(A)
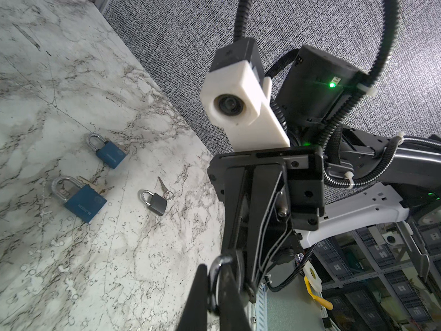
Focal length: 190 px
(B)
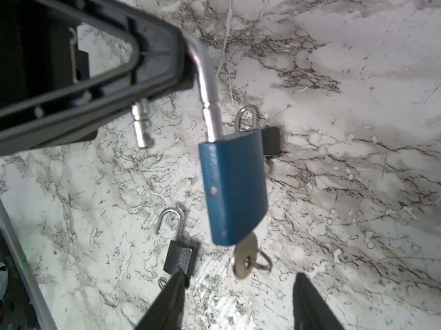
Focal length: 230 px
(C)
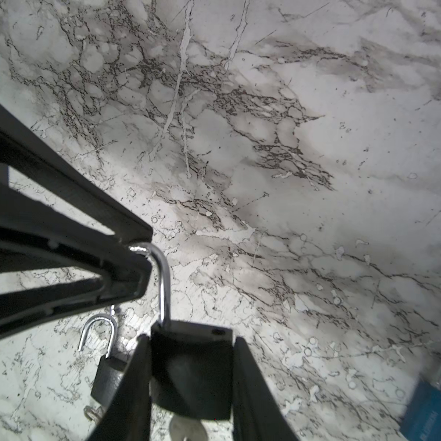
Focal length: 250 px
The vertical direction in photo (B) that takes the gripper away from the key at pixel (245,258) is down.
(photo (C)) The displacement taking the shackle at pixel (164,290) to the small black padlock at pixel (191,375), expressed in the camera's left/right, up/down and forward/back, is 1.1 cm right, 2.4 cm down and 1.2 cm back.
